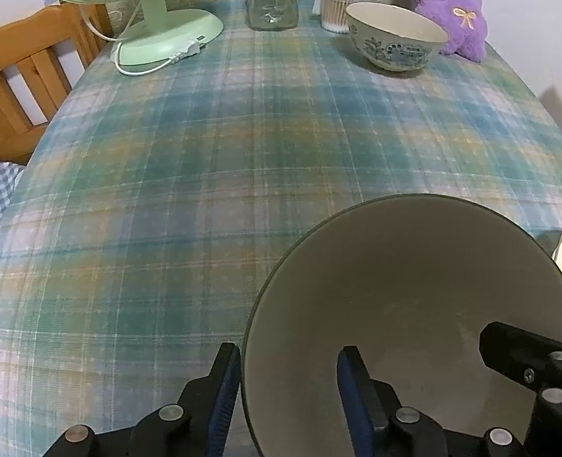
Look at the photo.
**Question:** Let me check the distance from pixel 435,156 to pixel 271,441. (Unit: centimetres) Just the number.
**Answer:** 27.0

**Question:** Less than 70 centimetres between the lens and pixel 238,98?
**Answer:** Yes

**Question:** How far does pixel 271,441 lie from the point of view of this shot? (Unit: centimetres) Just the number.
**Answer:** 8.4

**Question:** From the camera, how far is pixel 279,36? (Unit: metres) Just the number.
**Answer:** 0.393

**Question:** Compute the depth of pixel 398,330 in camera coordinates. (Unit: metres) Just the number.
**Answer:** 0.128

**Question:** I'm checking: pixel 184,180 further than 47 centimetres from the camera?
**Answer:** No

